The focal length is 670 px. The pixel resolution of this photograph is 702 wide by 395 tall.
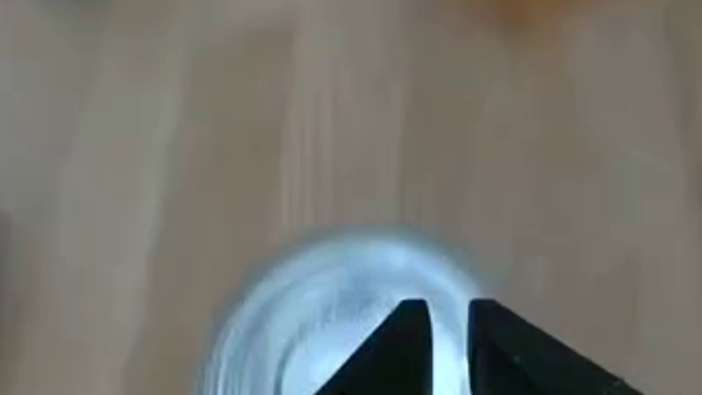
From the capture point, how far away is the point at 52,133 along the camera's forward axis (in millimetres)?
285

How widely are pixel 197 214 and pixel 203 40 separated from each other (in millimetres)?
81

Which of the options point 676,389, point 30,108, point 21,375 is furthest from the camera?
point 30,108

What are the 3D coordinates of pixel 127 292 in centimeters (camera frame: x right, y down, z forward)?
(-7.8, 3.4, 23.9)

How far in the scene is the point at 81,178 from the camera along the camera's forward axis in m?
0.269

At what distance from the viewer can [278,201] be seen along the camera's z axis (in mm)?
236

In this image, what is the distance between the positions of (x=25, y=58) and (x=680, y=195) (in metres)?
0.279

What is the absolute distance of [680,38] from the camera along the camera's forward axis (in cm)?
21.8

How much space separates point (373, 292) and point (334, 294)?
0.50 inches

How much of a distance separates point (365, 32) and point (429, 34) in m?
0.026

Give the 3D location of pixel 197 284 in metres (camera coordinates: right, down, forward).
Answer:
(-0.052, 0.030, 0.232)

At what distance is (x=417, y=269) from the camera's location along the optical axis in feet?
0.680

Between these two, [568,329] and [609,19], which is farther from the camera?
[609,19]

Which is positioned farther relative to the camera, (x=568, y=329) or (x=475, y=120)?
(x=475, y=120)

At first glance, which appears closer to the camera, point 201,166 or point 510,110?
point 510,110

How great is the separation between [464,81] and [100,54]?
0.163m

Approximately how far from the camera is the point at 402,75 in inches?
9.63

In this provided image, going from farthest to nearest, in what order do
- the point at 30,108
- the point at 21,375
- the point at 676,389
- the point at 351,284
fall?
1. the point at 30,108
2. the point at 21,375
3. the point at 351,284
4. the point at 676,389

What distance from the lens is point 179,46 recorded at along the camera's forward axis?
0.285 meters

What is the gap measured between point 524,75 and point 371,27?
64mm

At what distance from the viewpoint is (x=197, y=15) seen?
0.952 ft

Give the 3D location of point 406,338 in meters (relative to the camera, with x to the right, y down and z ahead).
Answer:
(0.008, 0.019, 0.089)

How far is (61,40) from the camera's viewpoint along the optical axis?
1.018ft
